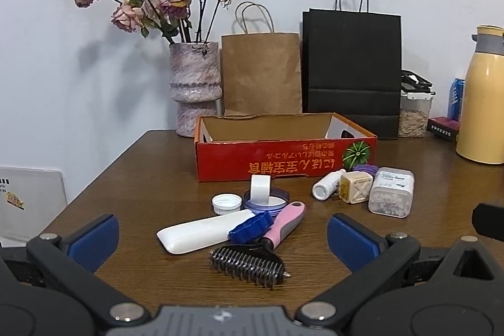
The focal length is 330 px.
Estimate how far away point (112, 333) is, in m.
0.050
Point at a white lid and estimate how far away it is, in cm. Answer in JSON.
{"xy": [227, 203], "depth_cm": 45.5}
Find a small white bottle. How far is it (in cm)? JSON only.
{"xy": [327, 185], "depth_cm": 47.7}
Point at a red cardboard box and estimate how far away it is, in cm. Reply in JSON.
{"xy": [285, 159], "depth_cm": 55.9}
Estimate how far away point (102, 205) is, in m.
0.483
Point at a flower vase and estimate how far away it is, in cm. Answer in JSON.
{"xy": [194, 89], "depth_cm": 80.0}
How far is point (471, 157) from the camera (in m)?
0.605
